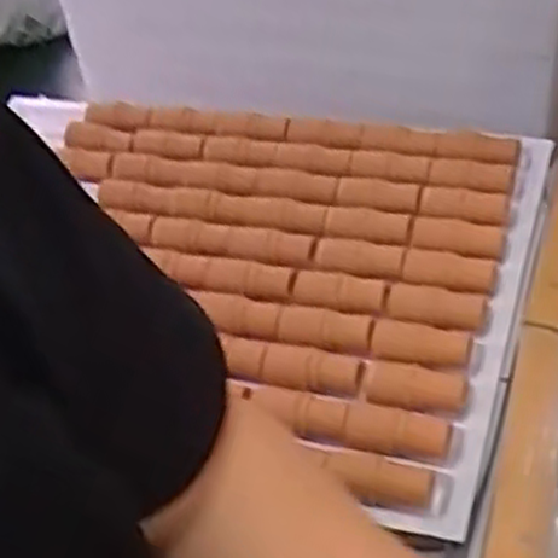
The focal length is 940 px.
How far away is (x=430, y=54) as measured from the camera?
29.35 inches

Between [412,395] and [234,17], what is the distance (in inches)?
16.84

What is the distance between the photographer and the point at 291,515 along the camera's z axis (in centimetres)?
35.7

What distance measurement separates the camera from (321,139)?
0.687m

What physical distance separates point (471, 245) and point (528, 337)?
0.308ft

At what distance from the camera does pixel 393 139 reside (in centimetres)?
67.5

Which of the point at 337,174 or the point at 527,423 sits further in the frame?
the point at 337,174

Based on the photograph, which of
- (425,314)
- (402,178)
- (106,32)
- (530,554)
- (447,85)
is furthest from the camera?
(106,32)

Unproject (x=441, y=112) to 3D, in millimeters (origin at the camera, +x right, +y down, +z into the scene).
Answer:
(135, -138, 775)

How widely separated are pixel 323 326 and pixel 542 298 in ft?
0.435

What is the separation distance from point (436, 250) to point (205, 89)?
373 mm

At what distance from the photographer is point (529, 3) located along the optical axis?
67.2 cm

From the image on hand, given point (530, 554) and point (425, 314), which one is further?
point (425, 314)

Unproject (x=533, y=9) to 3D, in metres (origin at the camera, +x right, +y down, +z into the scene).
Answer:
(0.186, -0.198, 0.675)

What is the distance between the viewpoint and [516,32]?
69.5 centimetres

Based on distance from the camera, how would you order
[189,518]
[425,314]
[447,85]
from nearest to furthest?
1. [189,518]
2. [425,314]
3. [447,85]

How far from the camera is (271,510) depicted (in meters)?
0.358

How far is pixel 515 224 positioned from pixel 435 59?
0.197 meters

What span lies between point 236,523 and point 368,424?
0.181 m

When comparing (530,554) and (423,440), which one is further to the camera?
(423,440)

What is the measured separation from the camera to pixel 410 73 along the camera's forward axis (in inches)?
30.20

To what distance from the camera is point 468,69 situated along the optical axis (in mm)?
735

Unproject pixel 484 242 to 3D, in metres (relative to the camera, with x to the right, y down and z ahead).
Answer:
(0.130, -0.023, 0.587)
